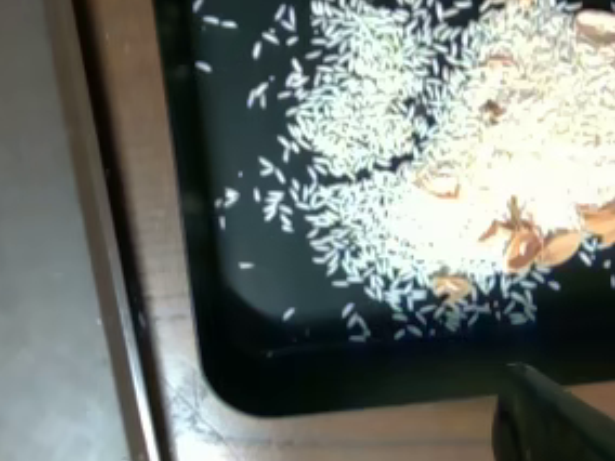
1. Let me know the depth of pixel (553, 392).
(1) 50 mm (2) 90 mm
(2) 90 mm
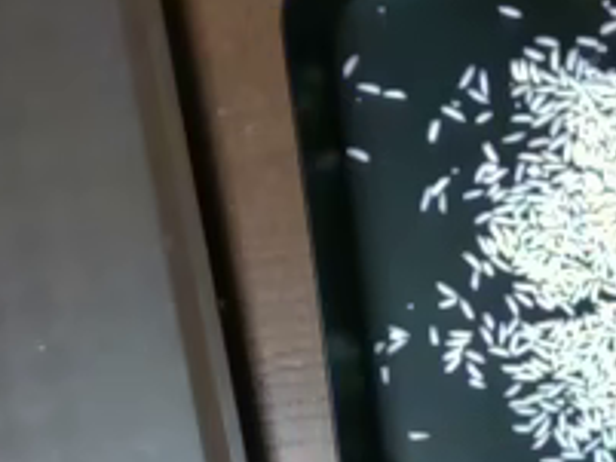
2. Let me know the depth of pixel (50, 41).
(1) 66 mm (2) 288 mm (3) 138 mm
(2) 288 mm
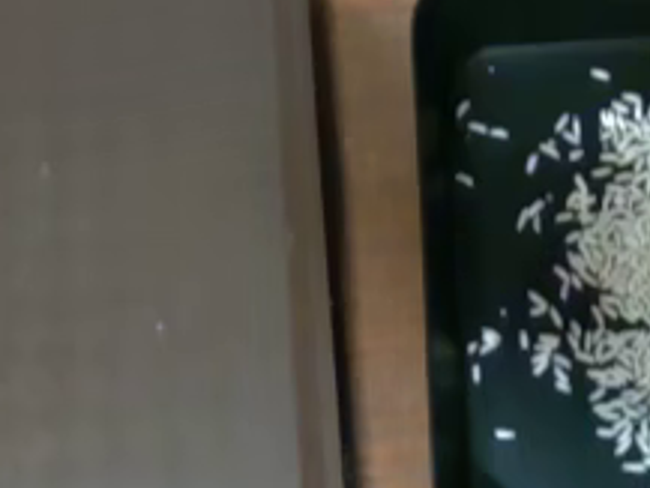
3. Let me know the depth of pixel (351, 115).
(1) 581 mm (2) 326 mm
(2) 326 mm
